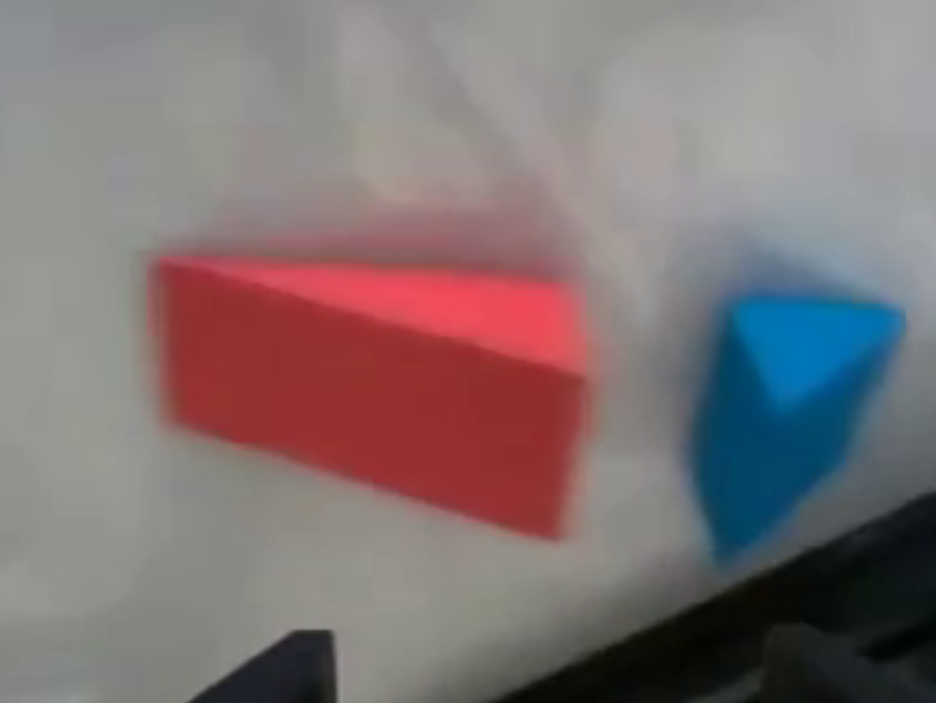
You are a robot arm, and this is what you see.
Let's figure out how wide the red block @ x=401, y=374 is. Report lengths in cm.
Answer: 3.4
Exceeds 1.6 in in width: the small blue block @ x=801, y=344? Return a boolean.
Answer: False
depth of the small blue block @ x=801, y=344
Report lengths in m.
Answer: 0.158
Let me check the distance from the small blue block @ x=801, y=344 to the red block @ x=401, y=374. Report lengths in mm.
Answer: 59
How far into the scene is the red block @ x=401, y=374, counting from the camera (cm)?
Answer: 15.8
